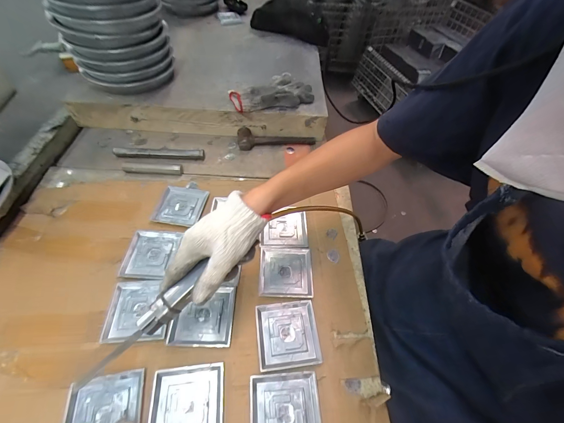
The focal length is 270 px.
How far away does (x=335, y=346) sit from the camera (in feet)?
1.302

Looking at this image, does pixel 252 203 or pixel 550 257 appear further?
pixel 252 203

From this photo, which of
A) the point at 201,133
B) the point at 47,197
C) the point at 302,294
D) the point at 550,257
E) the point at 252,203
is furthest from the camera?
the point at 201,133

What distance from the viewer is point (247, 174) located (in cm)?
59.4

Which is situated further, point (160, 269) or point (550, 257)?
point (160, 269)

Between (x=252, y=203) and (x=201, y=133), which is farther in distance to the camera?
(x=201, y=133)

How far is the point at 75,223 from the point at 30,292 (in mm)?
131

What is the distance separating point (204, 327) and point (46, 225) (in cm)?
35.9

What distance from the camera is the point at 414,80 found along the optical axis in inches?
64.03

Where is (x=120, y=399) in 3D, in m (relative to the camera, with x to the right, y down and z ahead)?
(-0.209, 0.243, 0.343)

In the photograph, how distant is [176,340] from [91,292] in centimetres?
16.6

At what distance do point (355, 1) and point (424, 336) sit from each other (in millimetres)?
1951

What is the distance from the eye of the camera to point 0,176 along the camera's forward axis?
0.458 metres

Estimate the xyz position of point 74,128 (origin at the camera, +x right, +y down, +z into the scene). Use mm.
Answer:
(-513, -205, 655)

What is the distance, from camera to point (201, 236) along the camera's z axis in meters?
0.317

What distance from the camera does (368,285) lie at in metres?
0.475

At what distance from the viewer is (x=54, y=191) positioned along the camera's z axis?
21.28 inches

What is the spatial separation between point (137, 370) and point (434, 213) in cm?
148.4

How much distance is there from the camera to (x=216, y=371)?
0.364m

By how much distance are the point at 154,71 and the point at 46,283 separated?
50.6cm

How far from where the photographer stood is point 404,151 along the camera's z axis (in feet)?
1.152

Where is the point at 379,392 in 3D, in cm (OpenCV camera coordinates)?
(13.5, 25.0, 36.6)

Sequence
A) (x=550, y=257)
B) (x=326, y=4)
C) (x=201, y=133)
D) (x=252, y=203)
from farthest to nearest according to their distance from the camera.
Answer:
(x=326, y=4) → (x=201, y=133) → (x=252, y=203) → (x=550, y=257)
